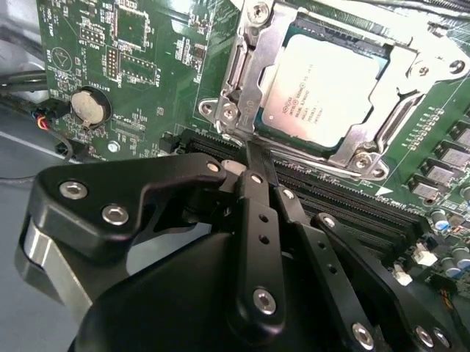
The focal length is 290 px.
From the camera, how far is the cpu at <322, 88> (inches)? Number only.
Answer:
5.0
From the camera, how far is the metal-framed socket at <239, 70> (inches)? Number only.
Answer:
5.2
From the camera, how far is the green motherboard at <147, 66> (inches)? Number only.
Answer:
5.8
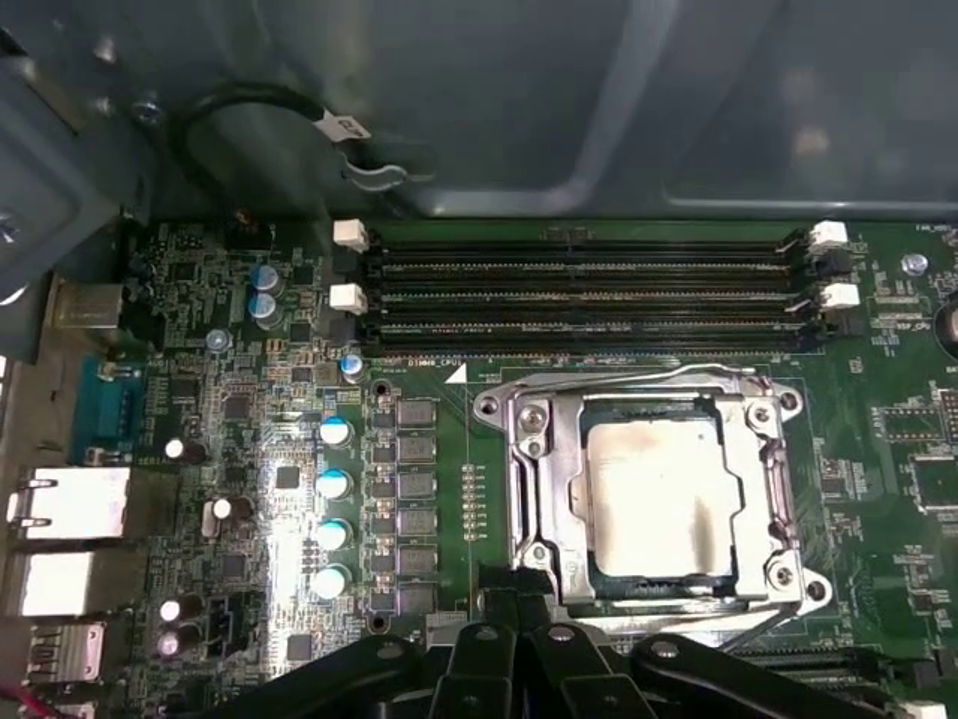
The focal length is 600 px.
From the camera, how far is the cpu at <659, 496> (inches)? Number only.
Answer:
6.7
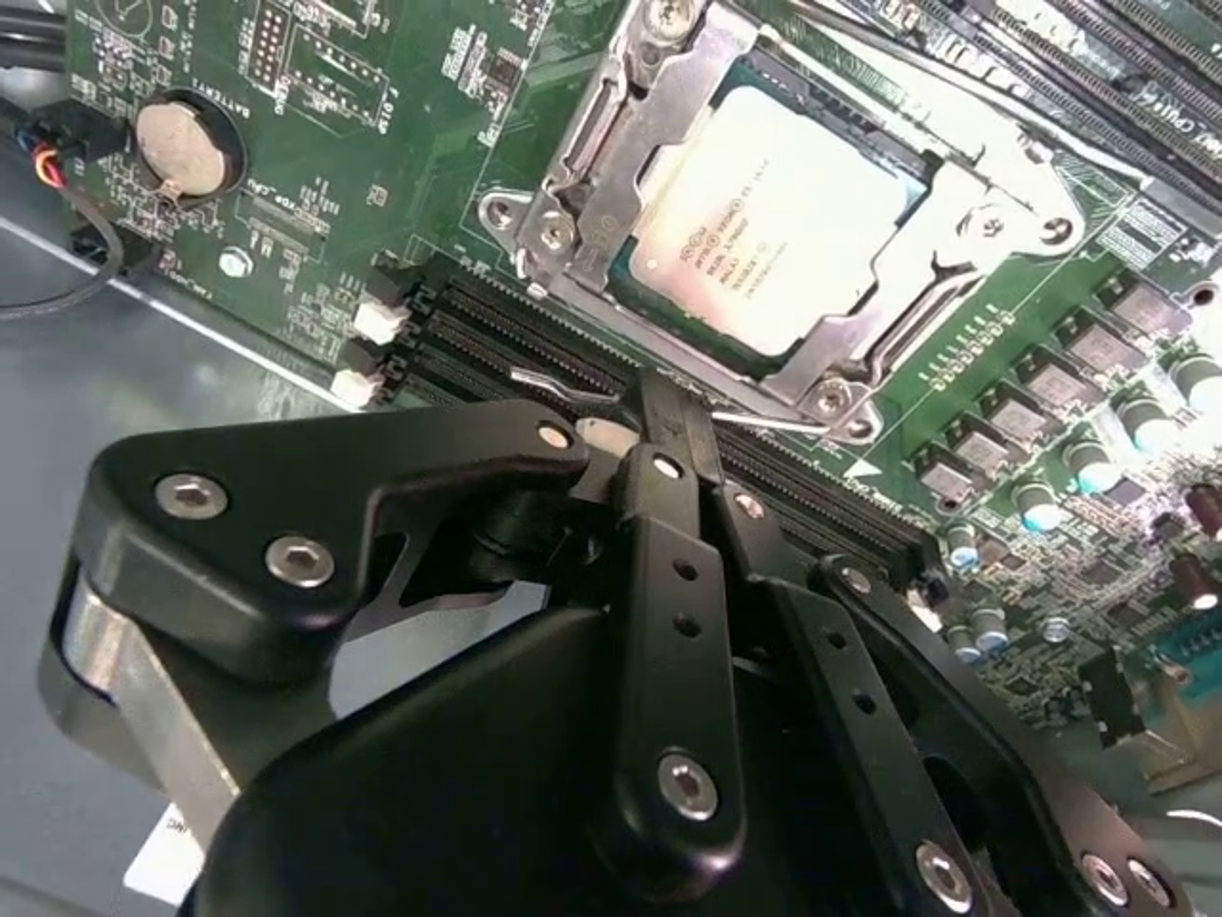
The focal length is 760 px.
From the camera, how far is the coin battery at <182, 144> (inches)? Number only.
Answer:
6.3
